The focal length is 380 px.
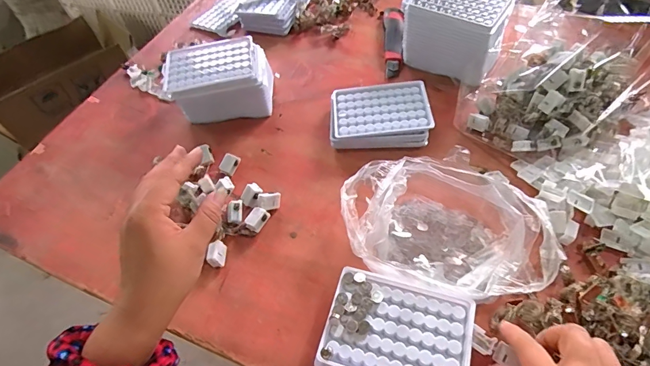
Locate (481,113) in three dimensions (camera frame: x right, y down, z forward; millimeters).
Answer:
(219, -97, 534)

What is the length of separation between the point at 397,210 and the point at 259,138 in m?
0.23

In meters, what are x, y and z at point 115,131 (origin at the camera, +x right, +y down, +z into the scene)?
(-0.317, -0.078, 0.578)

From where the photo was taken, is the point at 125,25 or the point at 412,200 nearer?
the point at 412,200

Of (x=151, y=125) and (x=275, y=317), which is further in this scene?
(x=151, y=125)

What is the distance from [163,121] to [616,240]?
0.62 meters

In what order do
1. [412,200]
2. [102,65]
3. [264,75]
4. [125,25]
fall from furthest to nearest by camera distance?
[125,25] → [102,65] → [264,75] → [412,200]

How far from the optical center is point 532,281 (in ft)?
1.19

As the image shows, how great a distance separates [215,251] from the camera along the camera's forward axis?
0.43m

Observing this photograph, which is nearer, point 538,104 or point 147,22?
point 538,104

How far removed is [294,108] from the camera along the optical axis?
590 mm

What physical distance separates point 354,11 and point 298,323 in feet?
1.91

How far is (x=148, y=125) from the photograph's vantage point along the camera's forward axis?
1.924 ft

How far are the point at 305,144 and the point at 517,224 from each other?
11.35 inches

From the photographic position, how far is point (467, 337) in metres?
0.34

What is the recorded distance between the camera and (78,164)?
1.775ft

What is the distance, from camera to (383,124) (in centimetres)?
51.2

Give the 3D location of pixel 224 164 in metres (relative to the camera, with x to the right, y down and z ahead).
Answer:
(-0.136, -0.024, 0.512)

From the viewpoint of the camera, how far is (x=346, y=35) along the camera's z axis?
0.68 m

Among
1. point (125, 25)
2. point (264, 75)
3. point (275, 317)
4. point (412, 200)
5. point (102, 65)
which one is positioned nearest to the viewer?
point (275, 317)

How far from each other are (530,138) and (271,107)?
36.2 centimetres

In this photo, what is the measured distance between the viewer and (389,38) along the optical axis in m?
0.66
